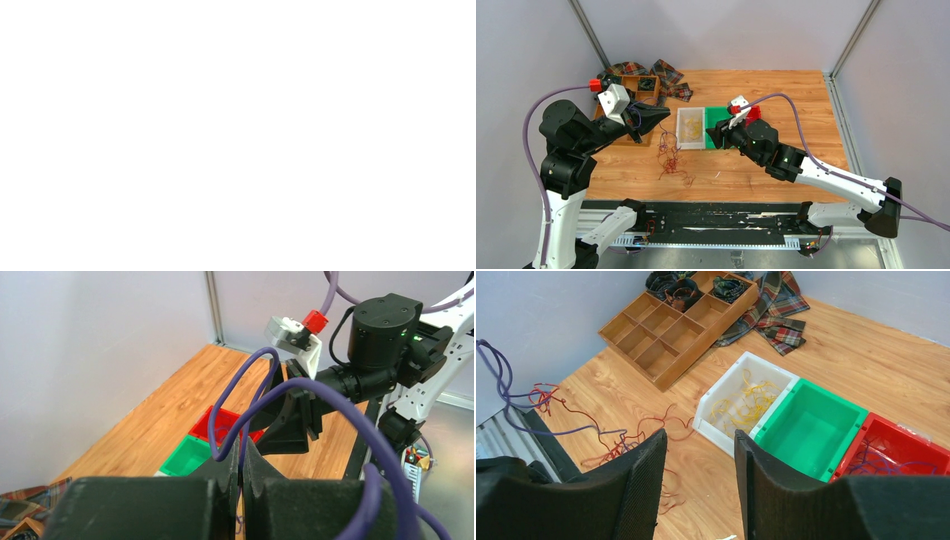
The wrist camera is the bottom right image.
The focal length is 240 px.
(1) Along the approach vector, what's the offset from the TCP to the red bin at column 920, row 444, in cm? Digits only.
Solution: 9.9
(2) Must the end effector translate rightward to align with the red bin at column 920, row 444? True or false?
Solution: true
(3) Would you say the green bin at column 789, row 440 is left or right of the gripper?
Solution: right
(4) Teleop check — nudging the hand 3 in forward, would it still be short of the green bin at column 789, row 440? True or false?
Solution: true
